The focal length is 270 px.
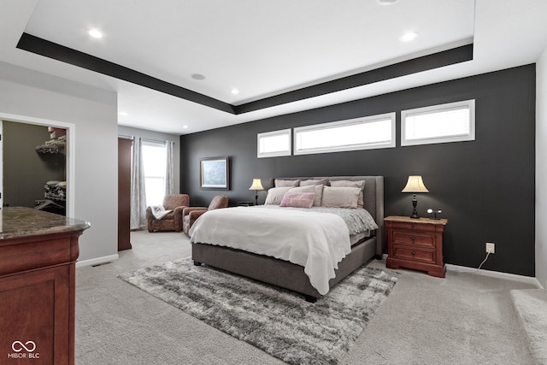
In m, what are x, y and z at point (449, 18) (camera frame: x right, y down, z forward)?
(1.67, -1.55, 2.52)

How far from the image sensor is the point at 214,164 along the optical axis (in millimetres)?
6684

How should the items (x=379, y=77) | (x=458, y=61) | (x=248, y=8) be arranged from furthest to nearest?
(x=379, y=77) > (x=458, y=61) > (x=248, y=8)

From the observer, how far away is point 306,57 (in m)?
3.34

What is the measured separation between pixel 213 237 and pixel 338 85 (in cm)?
283

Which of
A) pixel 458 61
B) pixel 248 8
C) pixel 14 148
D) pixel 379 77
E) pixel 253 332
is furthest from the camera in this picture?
pixel 14 148

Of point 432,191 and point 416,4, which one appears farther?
point 432,191

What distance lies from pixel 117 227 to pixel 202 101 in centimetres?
251

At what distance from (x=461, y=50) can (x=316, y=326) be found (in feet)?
10.9

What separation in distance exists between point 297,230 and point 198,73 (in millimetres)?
2689

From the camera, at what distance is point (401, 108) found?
396 cm

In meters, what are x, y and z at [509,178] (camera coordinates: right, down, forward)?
(2.83, -0.05, 3.18)

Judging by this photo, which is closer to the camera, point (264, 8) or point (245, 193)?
point (264, 8)

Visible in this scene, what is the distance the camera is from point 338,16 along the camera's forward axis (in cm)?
250

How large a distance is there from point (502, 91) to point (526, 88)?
0.22 meters

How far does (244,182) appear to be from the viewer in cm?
610

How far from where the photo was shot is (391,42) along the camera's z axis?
116 inches

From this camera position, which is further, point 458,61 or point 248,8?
point 458,61

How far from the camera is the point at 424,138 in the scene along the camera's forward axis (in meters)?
3.77

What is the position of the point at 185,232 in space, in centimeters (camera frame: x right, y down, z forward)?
(-197, 110, 592)

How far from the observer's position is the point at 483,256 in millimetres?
3330

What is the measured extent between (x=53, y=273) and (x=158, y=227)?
17.6 ft

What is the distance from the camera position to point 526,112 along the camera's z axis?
309 centimetres
